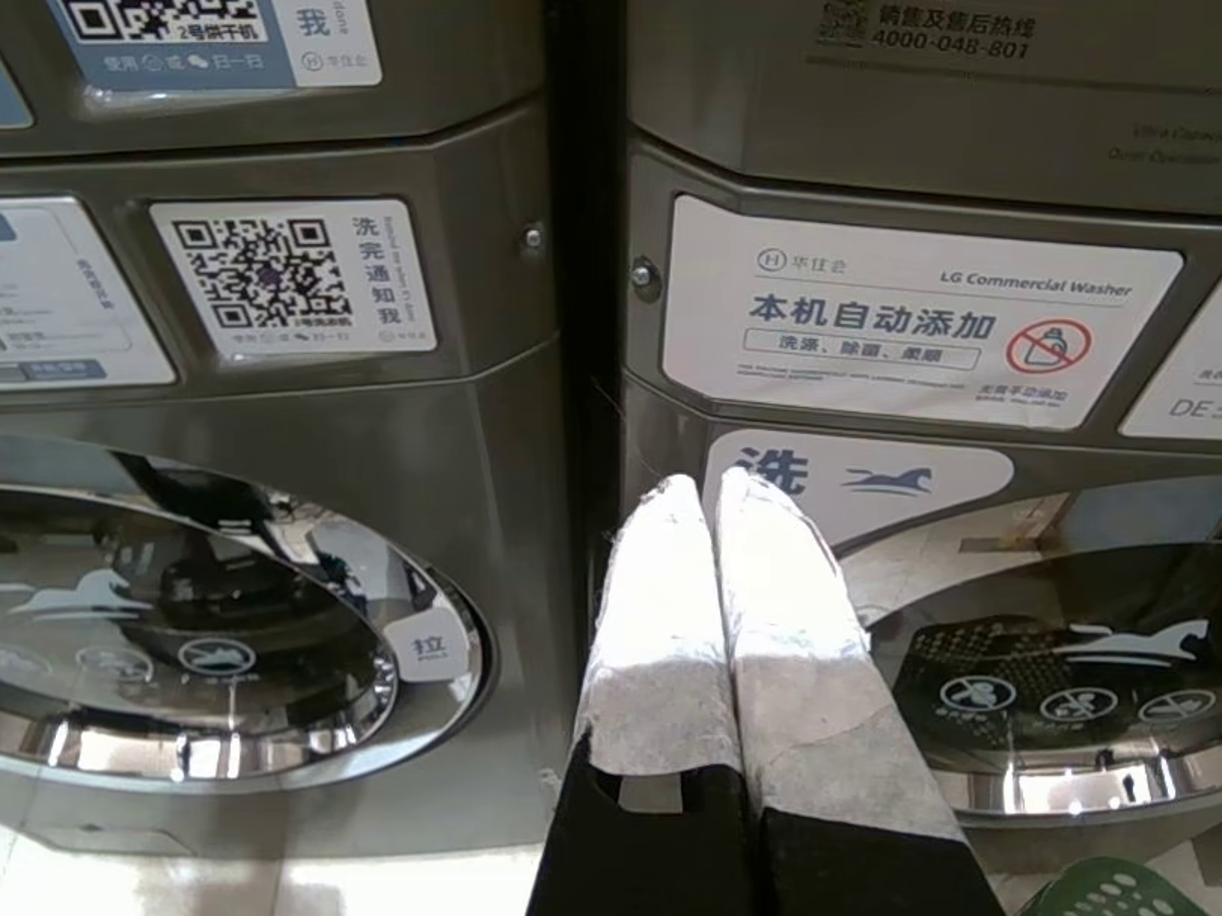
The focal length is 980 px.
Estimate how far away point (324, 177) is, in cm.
36.4
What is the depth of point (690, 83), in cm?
32.8
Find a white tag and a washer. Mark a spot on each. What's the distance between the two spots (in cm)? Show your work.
White tag: at (837, 318), depth ≈ 39.8 cm
Washer: at (1171, 446), depth ≈ 45.1 cm
Difference across the image ≈ 17.2 cm
Depth difference = 45.1 − 39.8 = 5.3 cm
Distance = √(difference across the image² + depth difference²) = √(17.2² + 5.3²) = 18.0 cm
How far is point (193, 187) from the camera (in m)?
0.363
